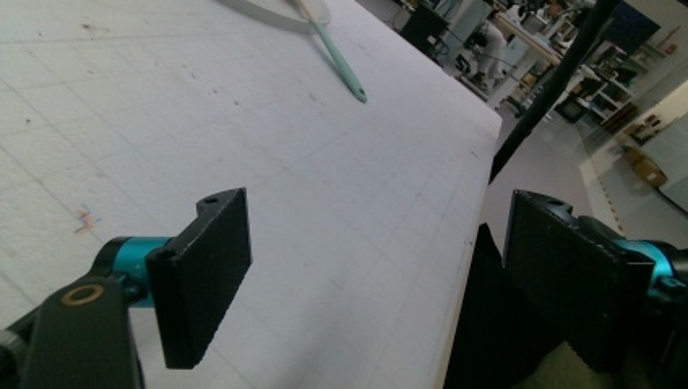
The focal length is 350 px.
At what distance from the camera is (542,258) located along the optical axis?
86 mm

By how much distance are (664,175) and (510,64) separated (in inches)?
123.39

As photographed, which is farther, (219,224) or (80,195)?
(80,195)

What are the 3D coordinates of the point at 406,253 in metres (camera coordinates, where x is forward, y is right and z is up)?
(0.210, 0.037, -0.035)

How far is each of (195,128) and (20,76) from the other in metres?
0.073

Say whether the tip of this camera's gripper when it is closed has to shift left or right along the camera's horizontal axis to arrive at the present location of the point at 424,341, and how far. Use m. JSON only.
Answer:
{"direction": "right", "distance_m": 0.029}

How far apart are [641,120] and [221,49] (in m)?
5.830

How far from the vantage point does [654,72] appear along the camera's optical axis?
4144mm

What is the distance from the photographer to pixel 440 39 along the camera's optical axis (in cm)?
270.1

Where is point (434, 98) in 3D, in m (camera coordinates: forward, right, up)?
(0.458, 0.117, 0.126)

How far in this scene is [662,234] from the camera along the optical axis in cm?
324.6

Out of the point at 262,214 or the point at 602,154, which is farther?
the point at 602,154

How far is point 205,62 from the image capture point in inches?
9.32

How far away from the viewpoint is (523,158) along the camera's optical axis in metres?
2.647

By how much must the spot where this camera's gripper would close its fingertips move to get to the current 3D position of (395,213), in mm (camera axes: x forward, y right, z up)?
(120, 24, -5)

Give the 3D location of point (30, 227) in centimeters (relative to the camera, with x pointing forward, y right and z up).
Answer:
(11.6, -10.4, -1.1)

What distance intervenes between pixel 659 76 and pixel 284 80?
5.543 meters

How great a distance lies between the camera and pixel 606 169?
3957 millimetres

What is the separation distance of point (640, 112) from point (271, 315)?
19.115ft

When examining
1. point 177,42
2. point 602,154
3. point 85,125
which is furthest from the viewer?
point 602,154

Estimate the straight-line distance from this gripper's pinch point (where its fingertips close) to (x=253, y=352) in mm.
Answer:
66

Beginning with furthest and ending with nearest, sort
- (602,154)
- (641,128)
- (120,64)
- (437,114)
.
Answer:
(641,128), (602,154), (437,114), (120,64)

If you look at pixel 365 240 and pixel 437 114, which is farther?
pixel 437 114

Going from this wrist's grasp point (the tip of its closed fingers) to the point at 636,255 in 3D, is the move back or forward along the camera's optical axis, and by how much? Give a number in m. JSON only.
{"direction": "back", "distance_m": 0.047}

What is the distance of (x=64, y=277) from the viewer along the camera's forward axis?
0.111m

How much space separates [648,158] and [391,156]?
5.833 metres

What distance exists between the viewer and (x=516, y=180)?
2.242 meters
